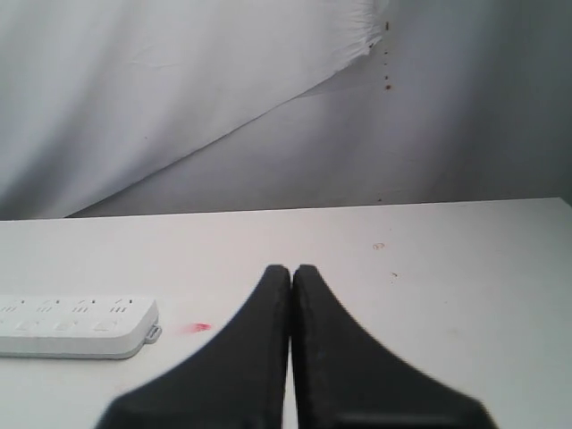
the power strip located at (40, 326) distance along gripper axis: 26.2 centimeters
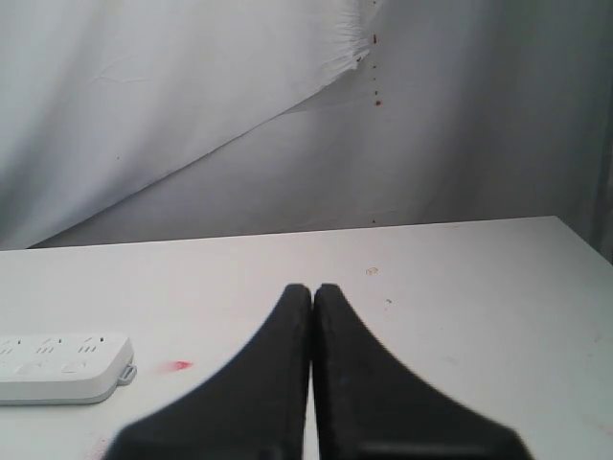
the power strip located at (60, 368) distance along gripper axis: 24.0 centimeters
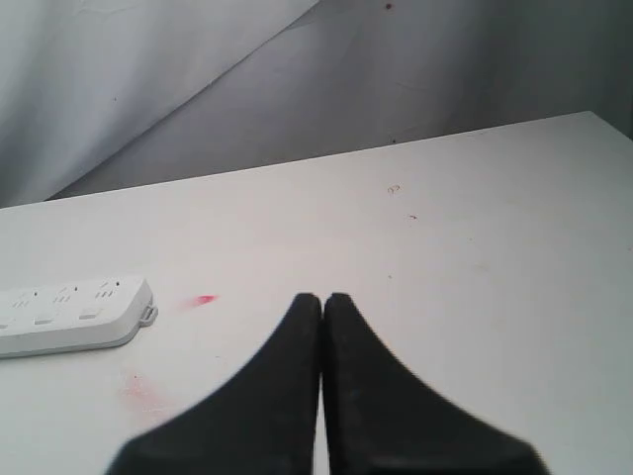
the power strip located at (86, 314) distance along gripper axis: 26.1 centimeters
